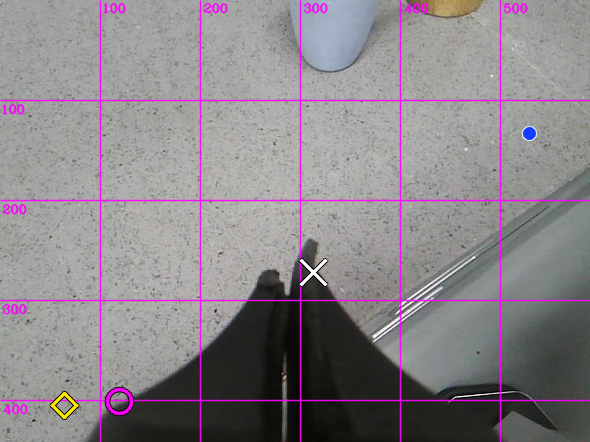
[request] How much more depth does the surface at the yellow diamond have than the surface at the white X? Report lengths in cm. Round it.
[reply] From the camera, the surface at the yellow diamond is more distant than the surface at the white X by 18 cm.
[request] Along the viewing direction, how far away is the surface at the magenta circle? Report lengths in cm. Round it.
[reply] The estimated depth of the surface at the magenta circle from the camera is 29 cm.
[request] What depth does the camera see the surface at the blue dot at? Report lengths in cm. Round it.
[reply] Relative to the camera, the surface at the blue dot sits at a depth of 37 cm.
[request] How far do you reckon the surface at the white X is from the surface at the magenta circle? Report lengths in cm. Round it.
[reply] The distance of the surface at the white X from the surface at the magenta circle is about 24 cm.
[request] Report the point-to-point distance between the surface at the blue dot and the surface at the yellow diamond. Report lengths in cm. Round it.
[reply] In the real scene, the surface at the blue dot and the surface at the yellow diamond are separated by 40 cm, point to point.
